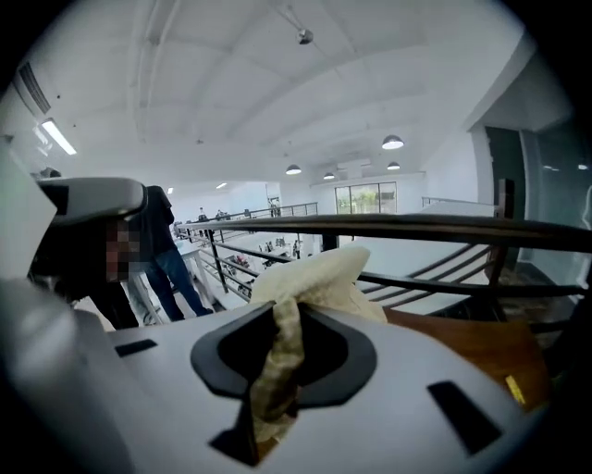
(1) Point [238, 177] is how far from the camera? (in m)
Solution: 4.35m.
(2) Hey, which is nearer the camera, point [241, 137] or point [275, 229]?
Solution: Point [275, 229].
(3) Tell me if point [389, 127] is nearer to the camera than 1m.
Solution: Nope.
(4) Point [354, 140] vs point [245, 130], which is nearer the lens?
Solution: Point [245, 130].
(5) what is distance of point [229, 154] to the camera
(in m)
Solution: 3.95m.
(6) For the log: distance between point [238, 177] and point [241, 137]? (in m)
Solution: 1.32m.
